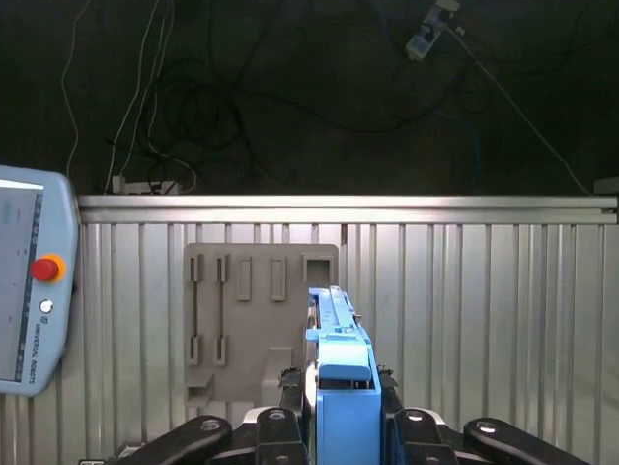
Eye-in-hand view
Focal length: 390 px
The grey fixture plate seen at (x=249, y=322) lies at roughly 52.9 centimeters from the camera.
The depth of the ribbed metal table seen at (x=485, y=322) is 54.0 centimeters.
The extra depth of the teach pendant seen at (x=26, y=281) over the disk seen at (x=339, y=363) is 37.4 centimeters.
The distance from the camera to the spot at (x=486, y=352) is 54.1 centimeters.
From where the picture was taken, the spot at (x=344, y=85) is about 135.9 centimeters away.
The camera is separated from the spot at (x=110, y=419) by 53.7 centimeters.
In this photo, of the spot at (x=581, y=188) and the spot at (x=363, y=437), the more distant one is the spot at (x=581, y=188).
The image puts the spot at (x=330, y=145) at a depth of 136.4 centimeters.
